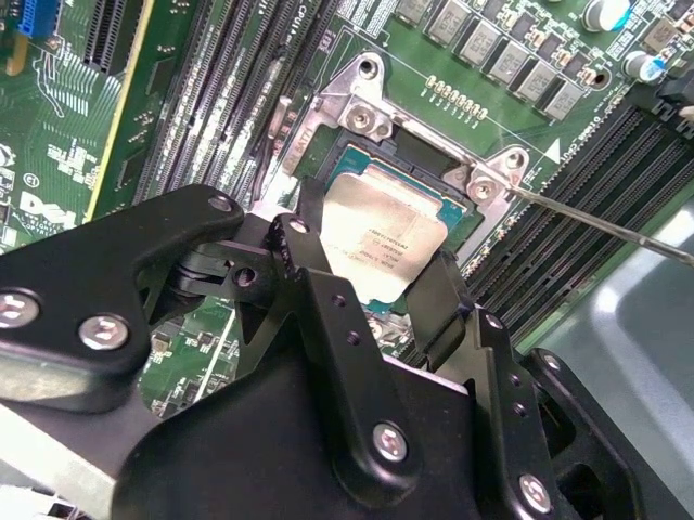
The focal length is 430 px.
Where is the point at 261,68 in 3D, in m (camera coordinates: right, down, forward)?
(-0.025, -0.056, 0.127)

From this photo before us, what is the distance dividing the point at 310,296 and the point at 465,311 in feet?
0.182

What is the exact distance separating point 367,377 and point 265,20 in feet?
0.340

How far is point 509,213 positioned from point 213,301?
11.9 centimetres

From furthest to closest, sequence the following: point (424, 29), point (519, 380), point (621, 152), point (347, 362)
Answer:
point (621, 152) → point (424, 29) → point (519, 380) → point (347, 362)

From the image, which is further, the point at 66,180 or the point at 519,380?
the point at 66,180

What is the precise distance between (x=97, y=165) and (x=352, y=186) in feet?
0.288

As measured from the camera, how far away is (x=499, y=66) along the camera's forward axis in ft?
0.399

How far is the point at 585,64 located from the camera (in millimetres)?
126

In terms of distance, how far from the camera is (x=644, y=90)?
12.4 cm

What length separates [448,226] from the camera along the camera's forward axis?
5.83 inches

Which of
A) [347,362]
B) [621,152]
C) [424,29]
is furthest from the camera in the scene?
[621,152]

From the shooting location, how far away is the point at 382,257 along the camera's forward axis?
150 millimetres

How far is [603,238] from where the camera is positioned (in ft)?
0.511

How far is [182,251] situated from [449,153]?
0.087 metres

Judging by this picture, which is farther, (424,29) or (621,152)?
(621,152)

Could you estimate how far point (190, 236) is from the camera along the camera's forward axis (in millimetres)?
91

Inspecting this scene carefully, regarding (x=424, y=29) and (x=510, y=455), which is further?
(x=424, y=29)

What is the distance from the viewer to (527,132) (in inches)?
5.40

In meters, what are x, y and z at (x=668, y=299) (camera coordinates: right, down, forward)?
(0.112, 0.014, 0.147)

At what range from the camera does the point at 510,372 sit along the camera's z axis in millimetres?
96

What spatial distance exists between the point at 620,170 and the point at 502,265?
50 mm

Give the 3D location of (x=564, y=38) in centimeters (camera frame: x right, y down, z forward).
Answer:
(6.3, -6.4, 12.3)
